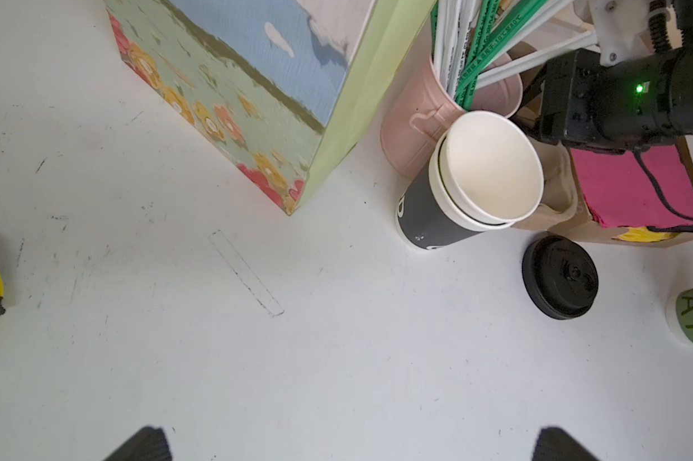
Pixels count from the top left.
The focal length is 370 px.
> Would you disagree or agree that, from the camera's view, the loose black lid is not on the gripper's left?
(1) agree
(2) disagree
1
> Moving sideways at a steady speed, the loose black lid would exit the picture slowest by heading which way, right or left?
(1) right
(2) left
2
